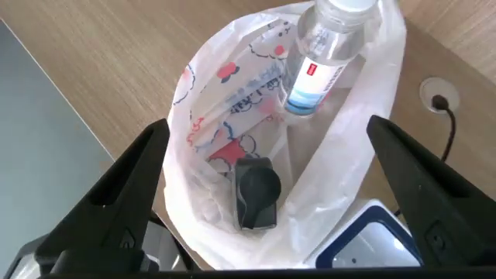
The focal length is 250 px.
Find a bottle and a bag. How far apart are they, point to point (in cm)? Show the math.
Bottle: pixel (329, 43), depth ≈ 20.3 cm
Bag: pixel (226, 124), depth ≈ 33.1 cm
Difference in the image plane ≈ 11.0 cm
Depth difference = 33.1 - 20.3 = 12.8 cm
Total distance = √(difference in the image plane² + depth difference²) = √(11.0² + 12.8²) = 16.9 cm
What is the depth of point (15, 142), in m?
1.040
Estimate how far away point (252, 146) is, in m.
0.333
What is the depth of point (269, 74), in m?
0.348
